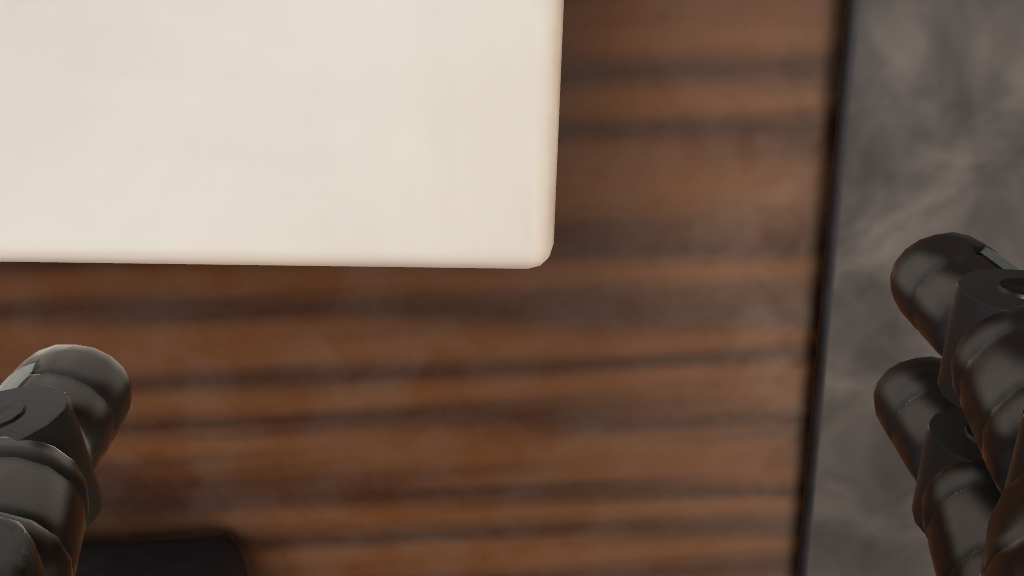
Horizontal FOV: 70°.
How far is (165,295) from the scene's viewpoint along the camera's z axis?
418mm

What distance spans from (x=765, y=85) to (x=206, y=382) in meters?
0.357

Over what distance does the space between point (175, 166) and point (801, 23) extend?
0.297 m

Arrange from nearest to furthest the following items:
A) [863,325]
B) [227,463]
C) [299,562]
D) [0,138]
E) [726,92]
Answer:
[0,138], [726,92], [863,325], [227,463], [299,562]

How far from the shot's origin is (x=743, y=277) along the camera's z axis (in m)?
0.418

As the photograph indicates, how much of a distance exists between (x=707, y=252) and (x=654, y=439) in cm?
12.5

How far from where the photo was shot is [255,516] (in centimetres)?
47.8

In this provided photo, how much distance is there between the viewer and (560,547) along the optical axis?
19.29 inches

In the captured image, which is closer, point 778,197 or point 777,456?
point 778,197

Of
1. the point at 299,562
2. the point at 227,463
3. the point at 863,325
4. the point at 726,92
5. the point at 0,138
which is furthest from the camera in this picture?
the point at 299,562

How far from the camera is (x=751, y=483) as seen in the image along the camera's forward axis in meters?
0.472

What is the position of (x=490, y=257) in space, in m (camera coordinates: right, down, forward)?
(-0.008, -0.011, 0.274)

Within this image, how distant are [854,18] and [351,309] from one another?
11.89 inches

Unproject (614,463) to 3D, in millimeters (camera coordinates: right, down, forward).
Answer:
(65, 111, 465)

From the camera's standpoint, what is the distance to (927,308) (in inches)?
4.30

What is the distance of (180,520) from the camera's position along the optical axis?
0.479 metres

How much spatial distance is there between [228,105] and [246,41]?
23mm

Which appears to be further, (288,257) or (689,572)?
(689,572)

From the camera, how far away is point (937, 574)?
0.096 metres

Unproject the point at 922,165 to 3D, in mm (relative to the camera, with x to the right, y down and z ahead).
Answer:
(213, -64, 382)

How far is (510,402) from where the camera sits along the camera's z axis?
447 mm

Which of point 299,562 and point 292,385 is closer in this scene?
point 292,385

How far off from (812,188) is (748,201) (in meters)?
0.035
